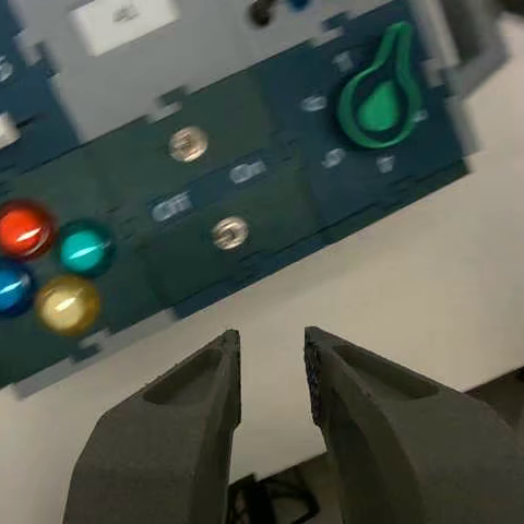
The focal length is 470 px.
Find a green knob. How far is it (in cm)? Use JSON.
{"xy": [377, 124], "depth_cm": 24.8}
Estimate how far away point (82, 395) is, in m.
0.357
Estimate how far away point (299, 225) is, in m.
0.272
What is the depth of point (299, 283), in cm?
36.9
